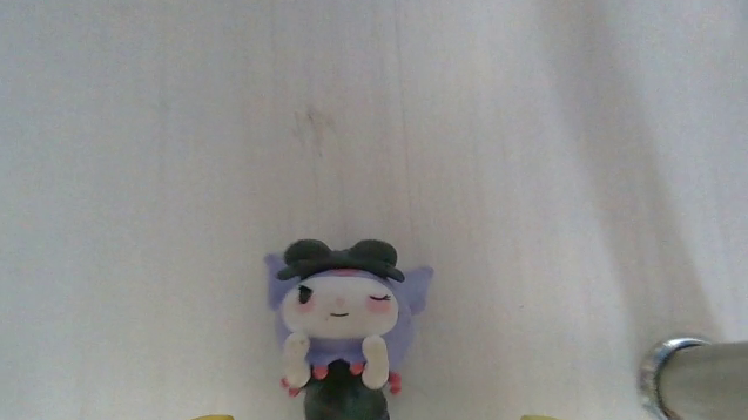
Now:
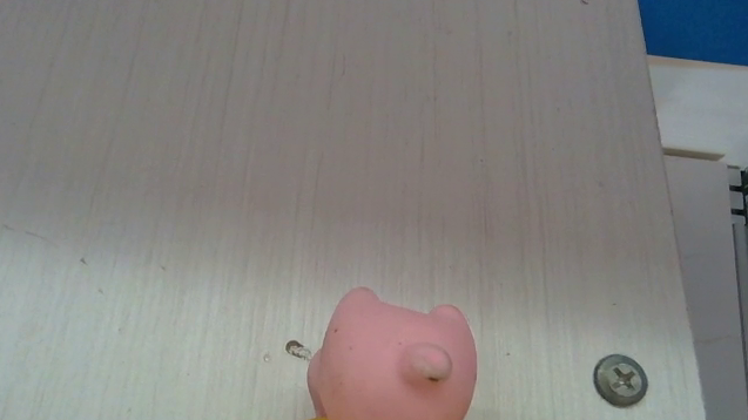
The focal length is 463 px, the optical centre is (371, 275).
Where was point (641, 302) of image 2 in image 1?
out of view
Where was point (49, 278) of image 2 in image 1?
out of view
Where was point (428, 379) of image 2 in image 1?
moved
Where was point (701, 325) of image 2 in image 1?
out of view
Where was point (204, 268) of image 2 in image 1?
out of view
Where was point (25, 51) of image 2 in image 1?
out of view
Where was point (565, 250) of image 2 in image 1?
out of view
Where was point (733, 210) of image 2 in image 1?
out of view
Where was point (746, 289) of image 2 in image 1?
out of view
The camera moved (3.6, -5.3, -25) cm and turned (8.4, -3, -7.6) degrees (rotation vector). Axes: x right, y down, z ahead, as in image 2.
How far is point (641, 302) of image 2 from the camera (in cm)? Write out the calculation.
In image 1: out of view, so can't triangulate
Depth by eye ≈ 11.5 cm
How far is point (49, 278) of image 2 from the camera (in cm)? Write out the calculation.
In image 1: out of view, so can't triangulate
Depth by eye ≈ 12.0 cm
